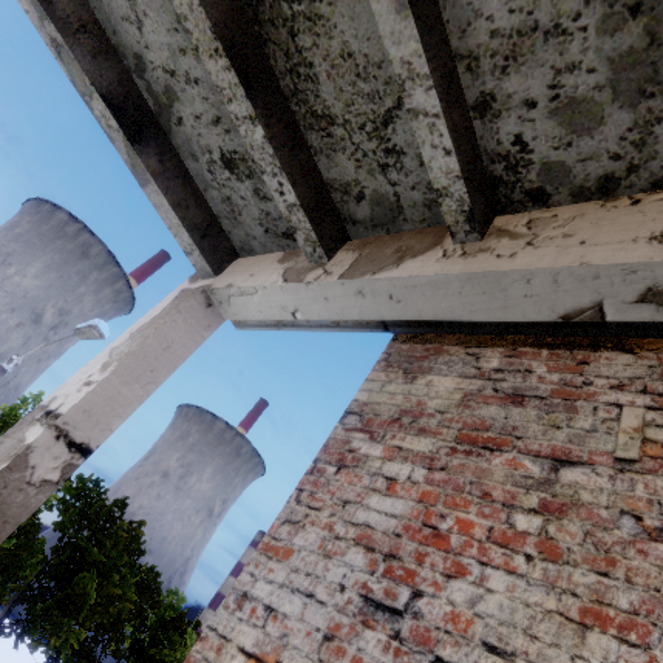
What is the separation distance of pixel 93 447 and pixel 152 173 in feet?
5.76

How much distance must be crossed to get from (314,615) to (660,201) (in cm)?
235

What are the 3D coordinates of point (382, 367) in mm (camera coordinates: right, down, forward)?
(353, 228, 3294)

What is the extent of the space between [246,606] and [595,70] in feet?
9.32

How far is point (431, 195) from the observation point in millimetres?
2758

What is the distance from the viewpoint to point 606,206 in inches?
88.1

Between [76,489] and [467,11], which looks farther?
[76,489]

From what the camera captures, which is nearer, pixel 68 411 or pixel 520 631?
pixel 520 631

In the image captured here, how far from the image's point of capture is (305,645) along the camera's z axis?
2.10 metres

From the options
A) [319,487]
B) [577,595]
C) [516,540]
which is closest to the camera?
[577,595]

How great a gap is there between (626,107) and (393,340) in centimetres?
197

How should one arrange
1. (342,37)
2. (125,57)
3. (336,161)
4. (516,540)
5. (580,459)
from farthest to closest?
(125,57), (336,161), (342,37), (580,459), (516,540)

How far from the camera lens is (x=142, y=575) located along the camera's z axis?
25.8 m

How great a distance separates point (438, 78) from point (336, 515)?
83.8 inches

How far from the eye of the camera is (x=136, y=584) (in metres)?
25.2

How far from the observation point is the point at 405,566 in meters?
2.16

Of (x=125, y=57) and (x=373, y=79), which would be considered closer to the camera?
(x=373, y=79)

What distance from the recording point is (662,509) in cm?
185

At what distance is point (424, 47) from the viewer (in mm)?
2008

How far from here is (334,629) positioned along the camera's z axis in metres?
2.09

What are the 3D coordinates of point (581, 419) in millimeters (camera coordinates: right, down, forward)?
(1204, 417, 2309)

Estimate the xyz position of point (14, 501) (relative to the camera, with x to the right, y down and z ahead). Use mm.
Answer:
(-1653, 885, 2799)

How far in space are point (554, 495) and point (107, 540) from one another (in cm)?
2241
